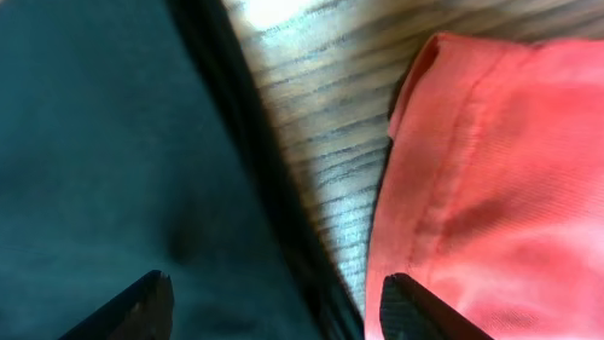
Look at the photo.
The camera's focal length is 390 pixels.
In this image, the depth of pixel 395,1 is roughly 9.3 cm.
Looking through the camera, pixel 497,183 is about 10.3 cm away.
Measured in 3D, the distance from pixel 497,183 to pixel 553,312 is 4.1 cm.
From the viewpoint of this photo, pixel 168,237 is 12.6 cm away.
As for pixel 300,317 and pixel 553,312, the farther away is pixel 300,317.
